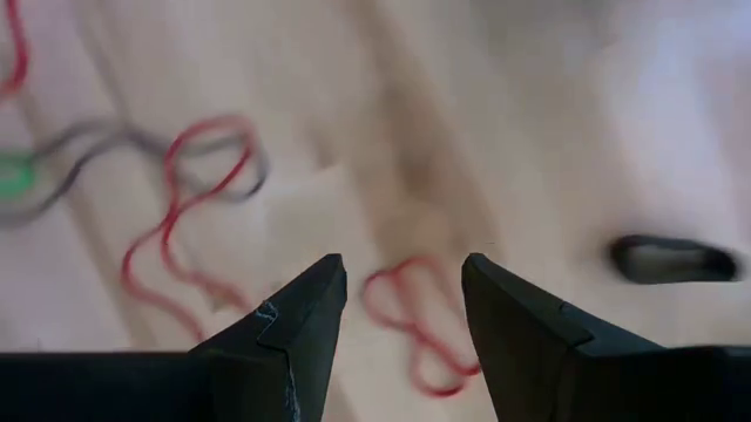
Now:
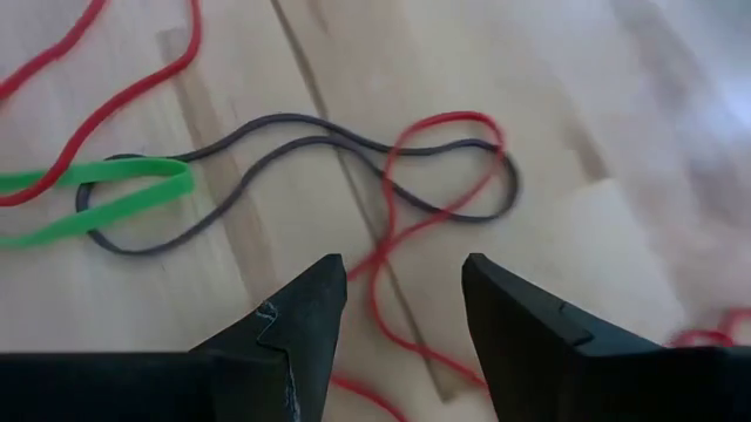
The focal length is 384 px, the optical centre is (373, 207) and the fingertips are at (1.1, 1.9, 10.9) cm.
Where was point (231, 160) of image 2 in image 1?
[64, 154]
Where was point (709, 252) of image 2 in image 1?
[404, 218]
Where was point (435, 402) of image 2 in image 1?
[209, 310]
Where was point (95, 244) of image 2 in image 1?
out of view
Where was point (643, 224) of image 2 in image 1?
[358, 197]
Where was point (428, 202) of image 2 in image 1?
[202, 182]
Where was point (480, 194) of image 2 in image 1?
[239, 174]
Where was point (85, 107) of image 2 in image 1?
out of view
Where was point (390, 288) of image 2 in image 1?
[178, 241]
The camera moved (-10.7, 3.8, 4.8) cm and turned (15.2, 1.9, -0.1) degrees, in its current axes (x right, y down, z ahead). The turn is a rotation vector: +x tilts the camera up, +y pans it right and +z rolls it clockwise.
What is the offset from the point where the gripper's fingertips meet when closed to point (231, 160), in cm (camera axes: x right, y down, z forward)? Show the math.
Same point in image 1: (64, 154)
Lens distortion: small
With the camera's turn undone = (64, 154) rotated by (-15.2, -1.9, 0.1) degrees = (43, 256)
Disparity in x = 43 − 231 = -188 px
Pixels from centre = 43 − 373 = -330 px
Depth = (focal length × move right − pixels from centre × move ahead) / disparity = (384 × (-10.7) − (-330) × 4.8) / (-188) = (-4108.8 − (-1584)) / (-188) = -2524.8 / (-188) = 13.4 cm
Right of the camera = (x − centre x) × depth / focal length = (231 − 373) × 13.4 / 384 = -5.0 cm
Down from the camera = (y − centre y) × depth / focal length = (160 − 207) × 13.4 / 384 = -1.6 cm
From the fingertips = (right, down, depth) − fingertips = (-5.0, -1.6, 13.4) − (1.1, 1.9, 10.9) = (-6.1, -3.5, 2.5) cm
Between the fingers? no
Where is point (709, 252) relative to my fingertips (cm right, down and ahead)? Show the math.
Same point in image 1: (404, 218)
Lens distortion: small
With the camera's turn undone = (404, 218) rotated by (-15.2, -1.9, 0.1) degrees = (392, 323)
Disparity in x = 392 − 709 = -317 px
Pixels from centre = 392 − 373 = 19 px
Depth = (focal length × move right − pixels from centre × move ahead) / disparity = (384 × (-10.7) − 19 × 4.8) / (-317) = (-4108.8 − 91.2) / (-317) = -4200 / (-317) = 13.2 cm
Right of the camera ≈ 11.7 cm
Down from the camera ≈ 1.6 cm
From the fingertips = (right, down, depth) − fingertips = (11.7, 1.6, 13.2) − (1.1, 1.9, 10.9) = (10.6, -0.3, 2.3) cm
Between the fingers? no
